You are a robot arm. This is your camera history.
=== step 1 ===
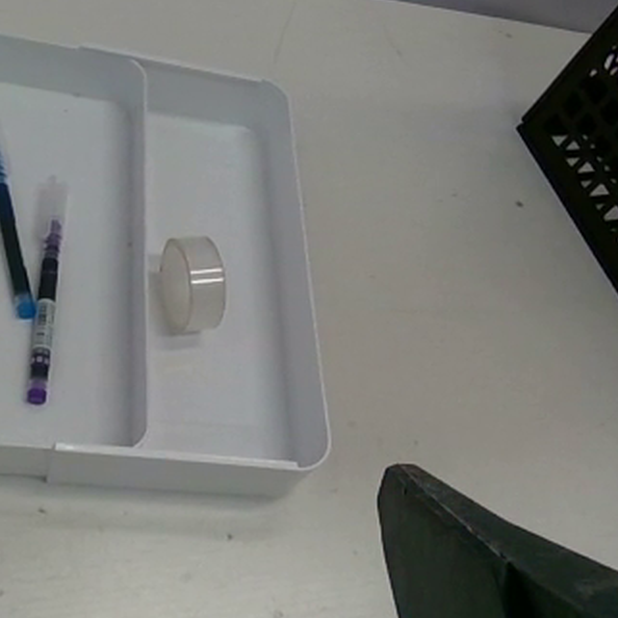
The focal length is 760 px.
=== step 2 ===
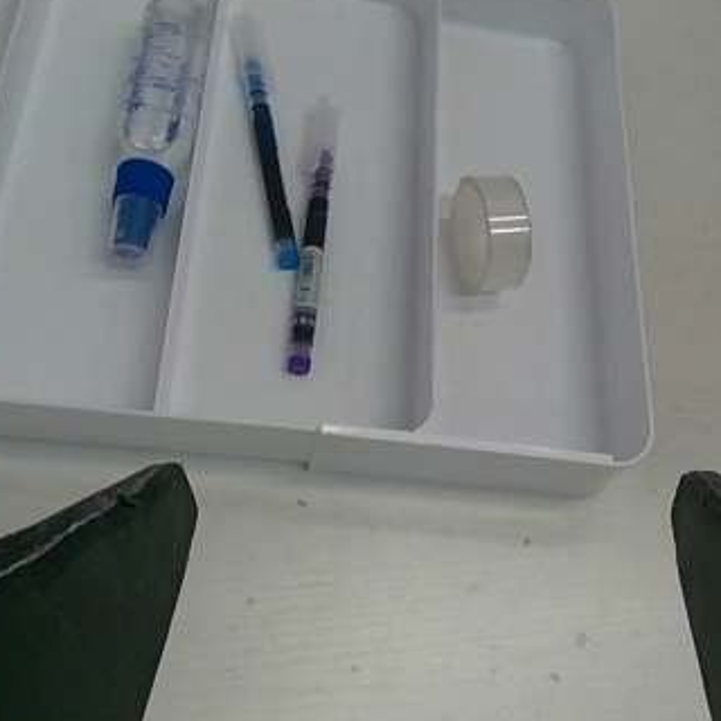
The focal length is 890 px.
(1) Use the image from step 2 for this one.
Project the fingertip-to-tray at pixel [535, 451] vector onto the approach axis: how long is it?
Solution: around 11.6 centimeters
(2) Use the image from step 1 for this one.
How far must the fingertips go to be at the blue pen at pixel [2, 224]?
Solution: around 30.7 centimeters
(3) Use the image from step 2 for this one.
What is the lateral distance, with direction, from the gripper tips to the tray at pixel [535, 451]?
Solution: right: 3.3 centimeters
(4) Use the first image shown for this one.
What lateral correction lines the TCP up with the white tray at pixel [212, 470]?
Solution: right: 1.2 centimeters
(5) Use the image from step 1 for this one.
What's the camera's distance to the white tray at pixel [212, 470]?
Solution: around 36.0 centimeters
